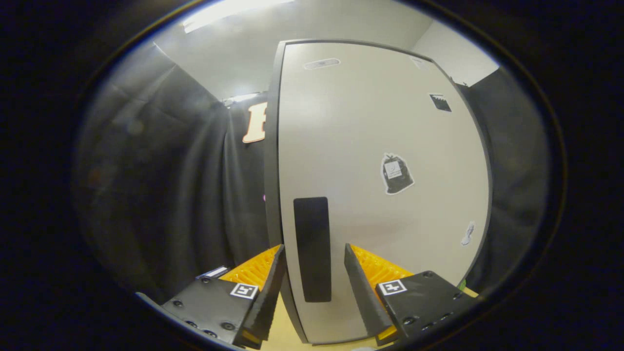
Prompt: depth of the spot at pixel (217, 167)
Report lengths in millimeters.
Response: Around 743 mm.

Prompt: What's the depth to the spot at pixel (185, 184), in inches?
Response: Close to 21.5 in.

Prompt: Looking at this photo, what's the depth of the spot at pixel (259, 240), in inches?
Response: Roughly 27.7 in.

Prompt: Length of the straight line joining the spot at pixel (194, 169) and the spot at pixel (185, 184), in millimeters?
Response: About 99 mm, straight-line.

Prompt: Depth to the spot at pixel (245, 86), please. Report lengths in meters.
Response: About 1.741 m.

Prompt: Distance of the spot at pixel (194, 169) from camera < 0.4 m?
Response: no

